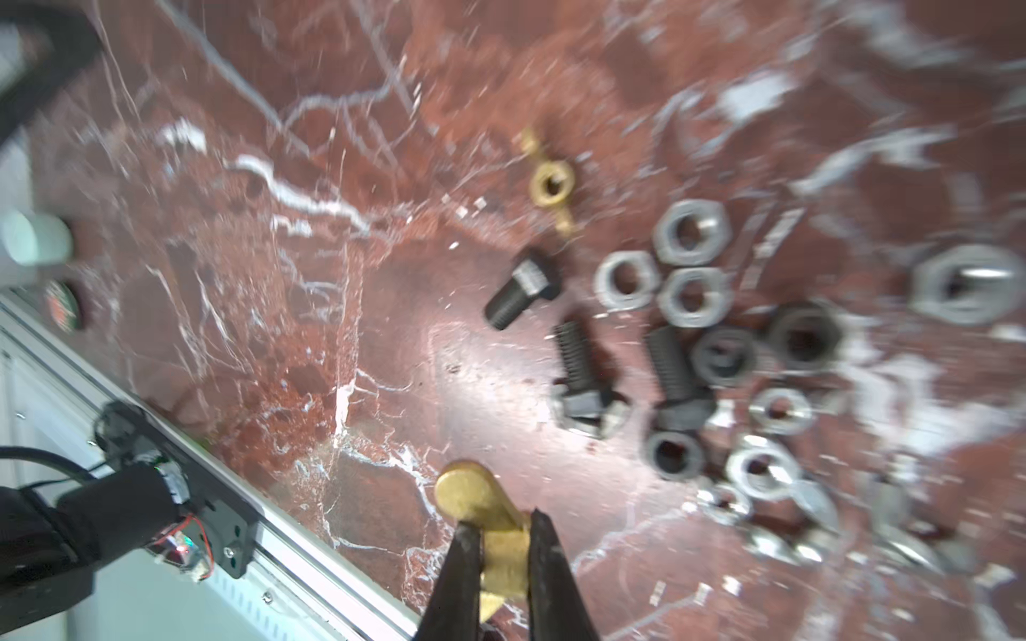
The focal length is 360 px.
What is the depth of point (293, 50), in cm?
21.9
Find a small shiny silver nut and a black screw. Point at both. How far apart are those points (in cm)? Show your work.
Small shiny silver nut: at (707, 212), depth: about 14.5 cm
Black screw: at (532, 283), depth: about 16.3 cm
Offset across the image: about 7.3 cm
Depth offset = 16.3 - 14.5 = 1.8 cm
Straight-line distance = sqrt(offset across the image^2 + depth offset^2) = sqrt(7.3^2 + 1.8^2) = 7.5 cm
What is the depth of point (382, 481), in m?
0.25
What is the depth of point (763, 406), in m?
0.15
